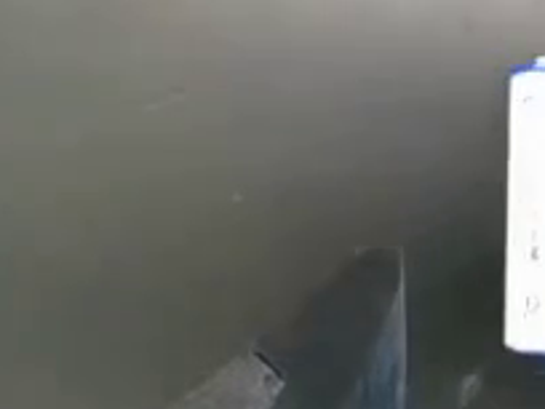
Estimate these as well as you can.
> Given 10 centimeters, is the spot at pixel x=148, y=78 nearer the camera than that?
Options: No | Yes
No
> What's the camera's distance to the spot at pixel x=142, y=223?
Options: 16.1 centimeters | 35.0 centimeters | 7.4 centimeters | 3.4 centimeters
16.1 centimeters
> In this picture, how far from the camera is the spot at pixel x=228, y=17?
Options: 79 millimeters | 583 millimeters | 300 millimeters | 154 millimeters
154 millimeters
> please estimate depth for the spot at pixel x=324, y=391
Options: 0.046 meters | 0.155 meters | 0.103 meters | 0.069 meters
0.069 meters
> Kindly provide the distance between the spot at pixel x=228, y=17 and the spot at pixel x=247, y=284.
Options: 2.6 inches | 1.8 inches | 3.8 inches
1.8 inches
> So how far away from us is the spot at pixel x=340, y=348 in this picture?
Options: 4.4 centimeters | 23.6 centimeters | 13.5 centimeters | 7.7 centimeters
7.7 centimeters
